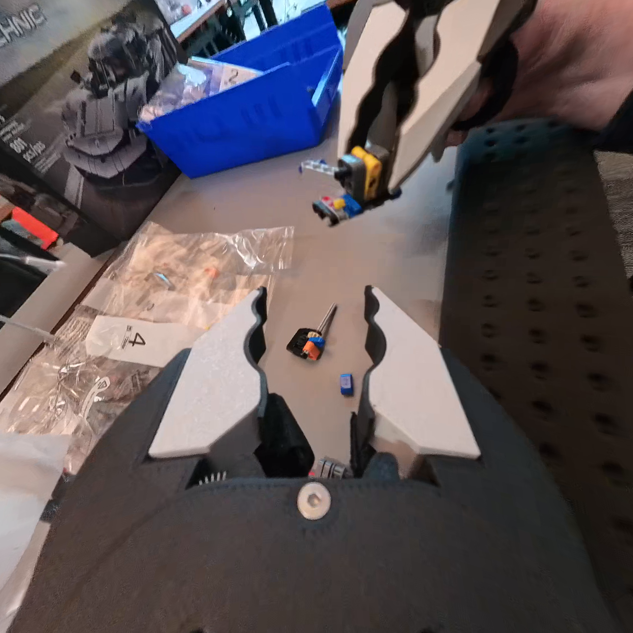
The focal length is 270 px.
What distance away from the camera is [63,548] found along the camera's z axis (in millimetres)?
47

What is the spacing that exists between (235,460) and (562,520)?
69mm

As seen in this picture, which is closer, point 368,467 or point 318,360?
point 368,467

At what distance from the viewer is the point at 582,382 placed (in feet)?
0.451

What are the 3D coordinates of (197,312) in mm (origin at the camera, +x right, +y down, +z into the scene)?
(-126, -4, 281)

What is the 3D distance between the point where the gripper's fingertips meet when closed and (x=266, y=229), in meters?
0.158

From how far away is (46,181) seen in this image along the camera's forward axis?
36.6 centimetres

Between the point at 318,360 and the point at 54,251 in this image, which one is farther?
the point at 54,251

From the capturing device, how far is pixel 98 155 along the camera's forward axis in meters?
0.413

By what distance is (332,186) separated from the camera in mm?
335

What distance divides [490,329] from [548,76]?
0.181 metres

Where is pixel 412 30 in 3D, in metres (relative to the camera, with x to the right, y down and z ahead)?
(0.053, -0.157, 0.146)

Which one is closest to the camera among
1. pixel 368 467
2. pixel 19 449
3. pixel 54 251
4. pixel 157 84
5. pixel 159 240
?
pixel 368 467

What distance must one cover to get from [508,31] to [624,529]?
8.70 inches

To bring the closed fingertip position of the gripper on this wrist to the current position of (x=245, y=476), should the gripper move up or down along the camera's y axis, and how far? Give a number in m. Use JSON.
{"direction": "down", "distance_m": 0.049}

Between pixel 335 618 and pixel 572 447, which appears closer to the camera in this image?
pixel 335 618

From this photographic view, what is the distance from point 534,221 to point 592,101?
88 millimetres

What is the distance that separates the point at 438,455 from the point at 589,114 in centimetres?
28.0

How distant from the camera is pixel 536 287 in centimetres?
16.9

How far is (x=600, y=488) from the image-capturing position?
11.6cm

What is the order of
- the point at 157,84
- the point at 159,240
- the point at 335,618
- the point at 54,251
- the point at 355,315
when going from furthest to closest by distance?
the point at 54,251 → the point at 157,84 → the point at 159,240 → the point at 355,315 → the point at 335,618

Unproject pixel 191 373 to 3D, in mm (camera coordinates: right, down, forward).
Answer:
(-38, 17, 81)

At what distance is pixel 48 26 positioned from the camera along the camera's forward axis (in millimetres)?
349

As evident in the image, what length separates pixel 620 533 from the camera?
0.109 m

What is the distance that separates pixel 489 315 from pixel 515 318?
0.014 m

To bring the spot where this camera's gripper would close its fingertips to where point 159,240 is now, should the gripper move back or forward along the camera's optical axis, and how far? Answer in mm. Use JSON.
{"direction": "forward", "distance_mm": 160}

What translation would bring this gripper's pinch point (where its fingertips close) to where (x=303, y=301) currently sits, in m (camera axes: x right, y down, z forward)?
(-0.013, 0.001, 0.105)
